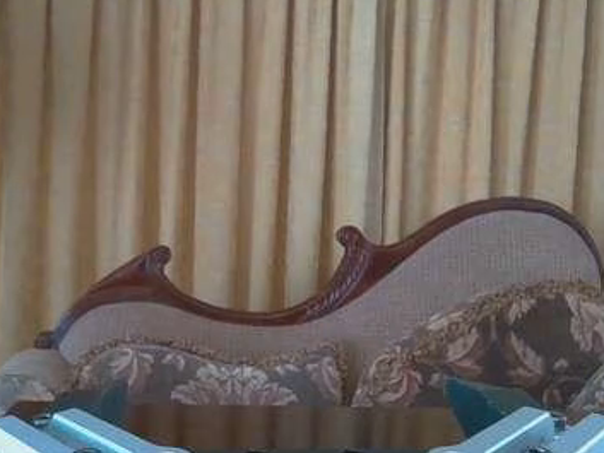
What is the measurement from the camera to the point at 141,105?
240.4cm

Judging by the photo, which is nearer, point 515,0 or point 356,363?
point 356,363

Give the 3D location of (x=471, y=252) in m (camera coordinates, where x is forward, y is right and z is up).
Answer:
(2.022, 0.495, -0.076)

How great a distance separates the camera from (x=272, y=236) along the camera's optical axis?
2508 millimetres

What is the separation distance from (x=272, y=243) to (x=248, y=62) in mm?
669

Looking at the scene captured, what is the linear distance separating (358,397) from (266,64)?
50.20 inches

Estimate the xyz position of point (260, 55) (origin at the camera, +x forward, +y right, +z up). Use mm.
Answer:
(2459, -153, 623)

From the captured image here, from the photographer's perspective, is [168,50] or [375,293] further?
[168,50]

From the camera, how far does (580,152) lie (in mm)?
2696

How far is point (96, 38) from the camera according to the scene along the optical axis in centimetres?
236.7

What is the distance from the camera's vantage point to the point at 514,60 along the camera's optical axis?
8.671ft

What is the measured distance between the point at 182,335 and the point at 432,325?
679mm

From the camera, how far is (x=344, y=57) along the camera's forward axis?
8.133 feet

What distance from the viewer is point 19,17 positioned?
2317mm

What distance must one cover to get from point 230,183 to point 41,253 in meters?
0.731

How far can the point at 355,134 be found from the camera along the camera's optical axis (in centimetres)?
248.0

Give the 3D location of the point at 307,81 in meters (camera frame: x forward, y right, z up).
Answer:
(2.466, 0.015, 0.528)

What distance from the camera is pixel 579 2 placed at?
8.738 feet

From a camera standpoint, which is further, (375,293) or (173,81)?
(173,81)

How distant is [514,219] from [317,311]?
65.3 cm

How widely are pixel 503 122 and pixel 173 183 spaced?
1.278 meters
